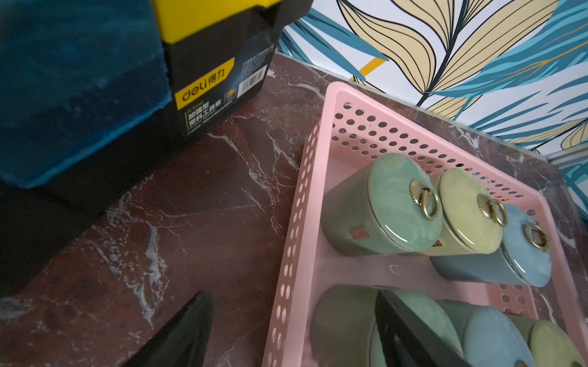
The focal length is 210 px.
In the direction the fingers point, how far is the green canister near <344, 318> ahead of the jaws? It's 35mm.
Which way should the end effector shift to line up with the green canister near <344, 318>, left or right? For the green canister near <344, 318>, it's right.
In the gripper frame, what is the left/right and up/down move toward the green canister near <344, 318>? It's 39mm to the right and 71mm down in the gripper's frame.
